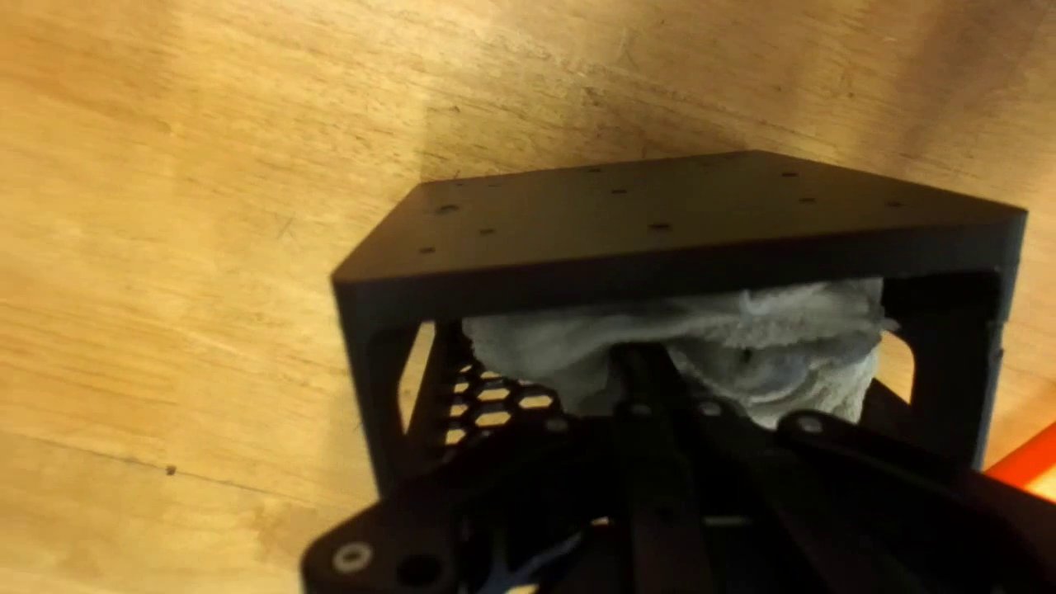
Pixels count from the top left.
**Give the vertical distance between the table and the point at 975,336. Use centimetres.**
About 12.3 centimetres

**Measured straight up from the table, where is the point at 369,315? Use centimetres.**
About 13.0 centimetres

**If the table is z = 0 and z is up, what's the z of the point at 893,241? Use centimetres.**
About 13.2 centimetres

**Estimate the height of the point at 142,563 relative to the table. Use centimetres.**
About 0.0 centimetres

